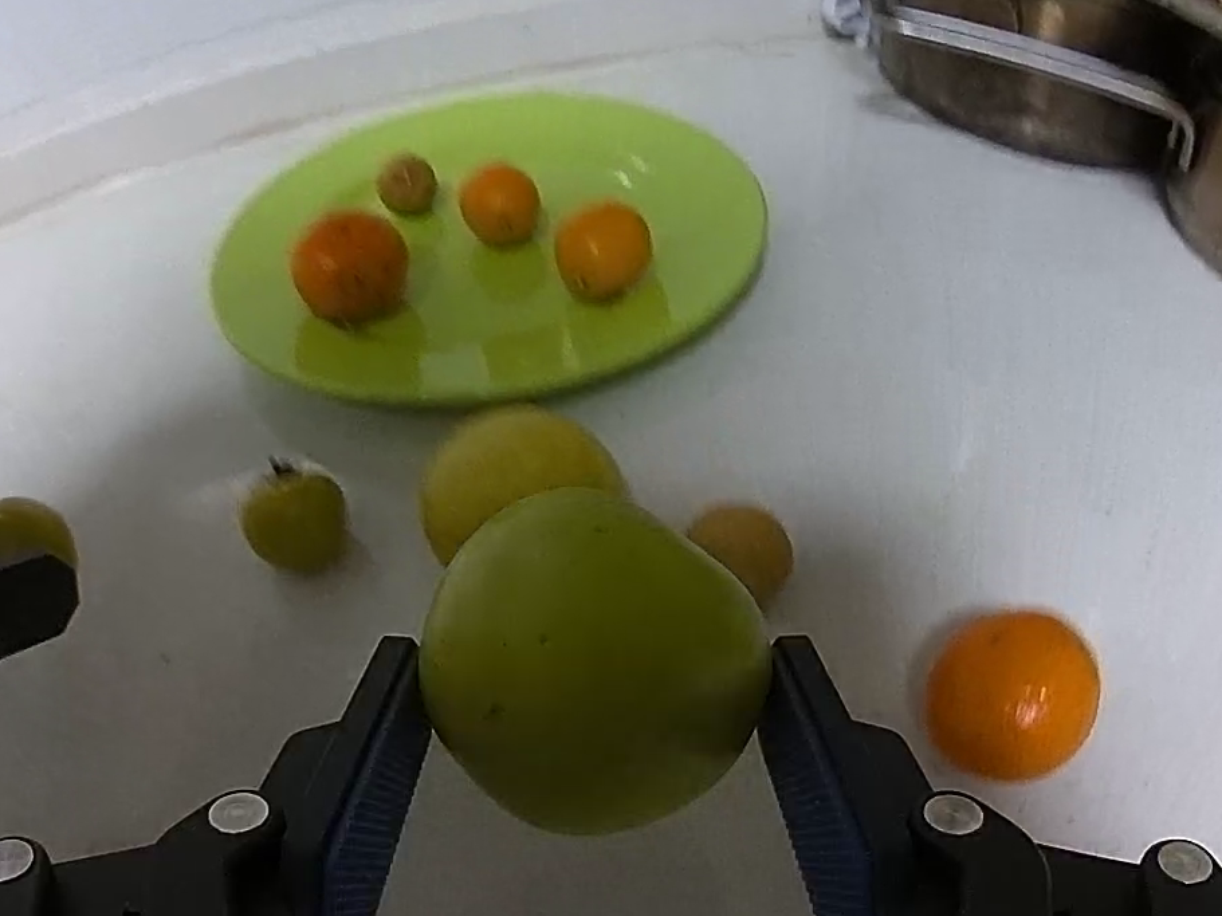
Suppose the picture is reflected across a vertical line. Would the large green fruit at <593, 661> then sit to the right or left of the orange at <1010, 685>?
right

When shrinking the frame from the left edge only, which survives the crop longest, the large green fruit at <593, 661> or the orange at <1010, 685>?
the orange

